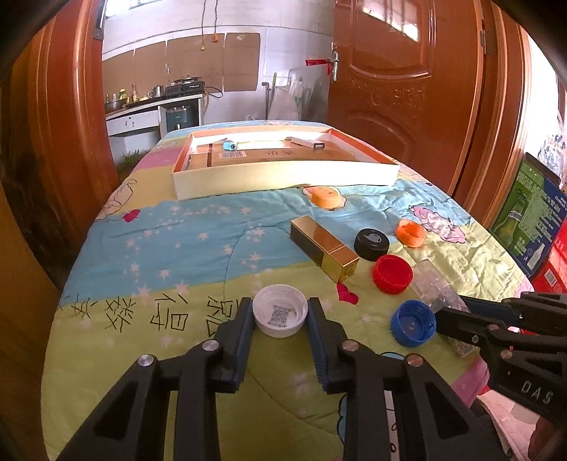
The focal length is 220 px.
What's the z-distance of pixel column 104, row 197 from the camera? Answer in cm. Leave out the unit. Answer: 21.3
Which of pixel column 387, row 246 and pixel column 393, row 303 is at the front, depth-wise? Answer: pixel column 393, row 303
which one closer to camera, pixel column 138, row 92 or pixel column 145, row 288? Answer: pixel column 145, row 288
What's the depth of pixel column 375, row 361 in this frame? Answer in cm. Leave out the unit. Answer: 6.6
How far does pixel column 146, row 142 lie from the point of view of this shot? Answer in cm. Leave out the unit. Answer: 152.3
Pixel column 387, row 246 to pixel column 146, row 142, how far? Answer in cm. Leave out the unit. Answer: 212.0
